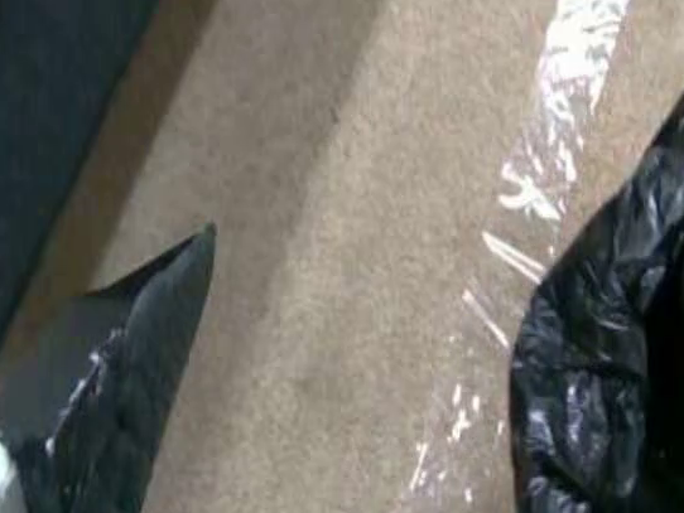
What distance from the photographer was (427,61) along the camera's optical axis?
1.635ft

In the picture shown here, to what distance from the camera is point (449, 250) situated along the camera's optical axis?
0.450 metres

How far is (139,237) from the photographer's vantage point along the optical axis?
1.675 feet

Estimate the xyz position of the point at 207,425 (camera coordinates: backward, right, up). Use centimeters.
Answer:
(-45.8, -9.7, -9.2)

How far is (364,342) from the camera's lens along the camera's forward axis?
0.447 metres

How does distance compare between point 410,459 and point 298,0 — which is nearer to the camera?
point 410,459

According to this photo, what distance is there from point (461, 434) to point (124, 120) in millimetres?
343

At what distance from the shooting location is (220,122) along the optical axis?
0.523 m

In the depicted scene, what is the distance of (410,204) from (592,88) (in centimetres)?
15.6

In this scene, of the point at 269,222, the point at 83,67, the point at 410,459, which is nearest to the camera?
the point at 83,67

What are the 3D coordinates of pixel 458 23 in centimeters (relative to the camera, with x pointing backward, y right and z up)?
(-50.1, 9.7, 14.5)

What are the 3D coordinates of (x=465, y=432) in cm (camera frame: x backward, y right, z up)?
(-41.2, 8.4, -9.0)

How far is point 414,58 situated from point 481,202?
11.2cm

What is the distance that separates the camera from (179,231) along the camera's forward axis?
504mm

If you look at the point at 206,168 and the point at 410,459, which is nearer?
the point at 410,459

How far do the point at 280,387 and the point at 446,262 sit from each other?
0.138 metres

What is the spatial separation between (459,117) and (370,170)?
0.253 ft

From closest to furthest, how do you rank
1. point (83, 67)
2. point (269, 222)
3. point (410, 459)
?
1. point (83, 67)
2. point (410, 459)
3. point (269, 222)

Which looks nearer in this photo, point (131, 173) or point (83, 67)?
point (83, 67)

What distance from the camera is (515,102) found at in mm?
472

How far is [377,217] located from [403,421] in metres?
0.119

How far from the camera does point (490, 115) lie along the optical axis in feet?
1.552

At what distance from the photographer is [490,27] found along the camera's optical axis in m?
0.495
